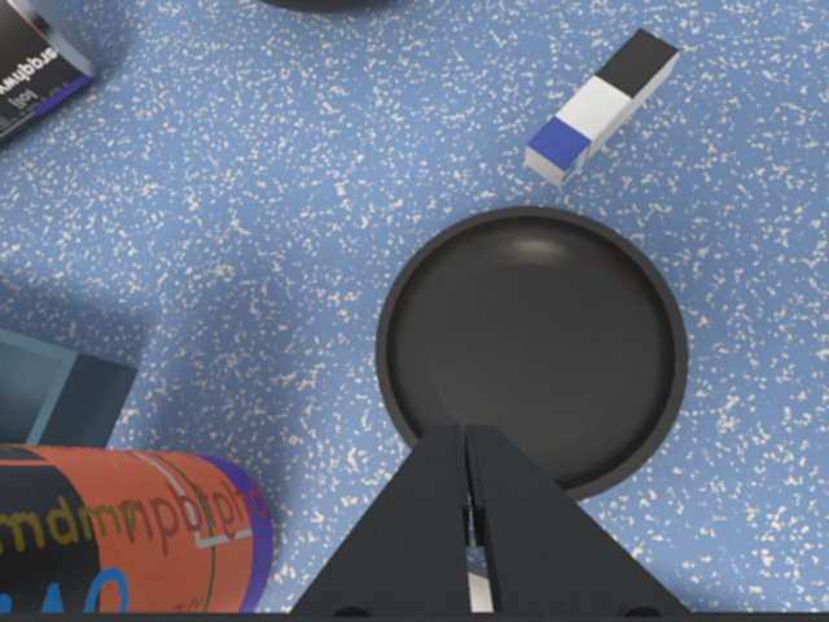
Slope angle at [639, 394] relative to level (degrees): 32 degrees
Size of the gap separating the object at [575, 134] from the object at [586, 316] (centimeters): 1.6 cm
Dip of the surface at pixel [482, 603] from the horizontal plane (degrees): 0 degrees
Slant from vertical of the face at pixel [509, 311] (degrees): 90 degrees
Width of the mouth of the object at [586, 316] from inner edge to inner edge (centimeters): 9.5 cm
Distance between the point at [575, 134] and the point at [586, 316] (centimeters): 6.8 cm
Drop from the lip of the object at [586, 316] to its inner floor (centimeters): 1.3 cm
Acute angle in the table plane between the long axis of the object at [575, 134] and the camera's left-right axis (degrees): 46 degrees
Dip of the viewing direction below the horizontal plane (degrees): 71 degrees
